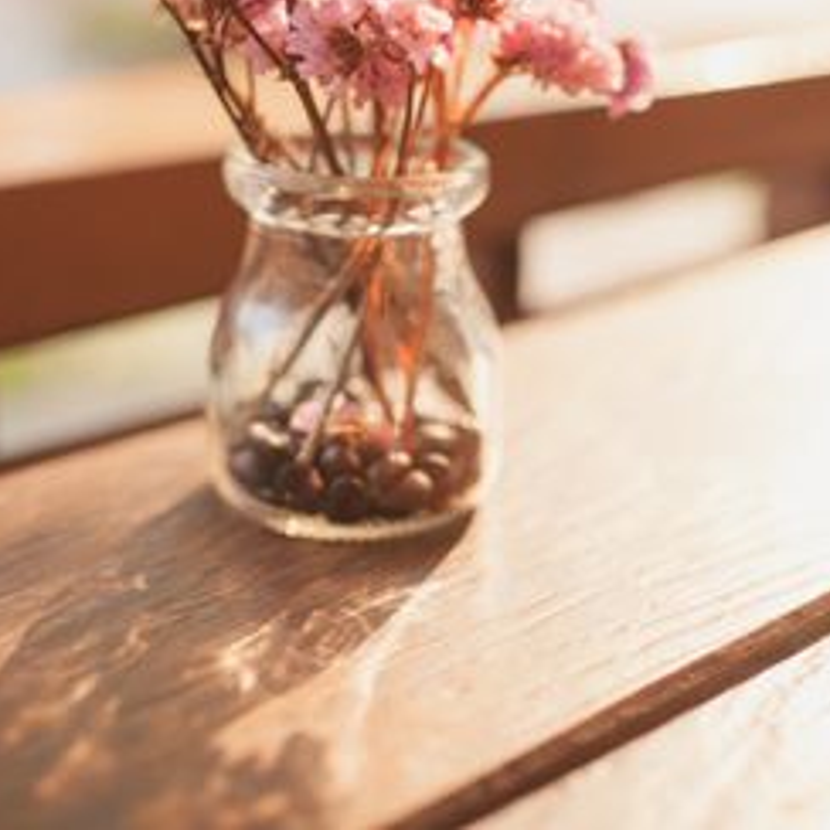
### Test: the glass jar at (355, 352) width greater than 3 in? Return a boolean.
False

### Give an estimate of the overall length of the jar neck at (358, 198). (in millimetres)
~52 mm

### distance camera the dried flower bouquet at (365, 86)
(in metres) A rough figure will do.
~0.51 m

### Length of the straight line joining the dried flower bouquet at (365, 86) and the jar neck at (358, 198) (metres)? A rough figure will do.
~0.03 m

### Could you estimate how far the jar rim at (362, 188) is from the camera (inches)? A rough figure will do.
~21 in

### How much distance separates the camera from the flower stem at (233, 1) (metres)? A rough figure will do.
~0.52 m

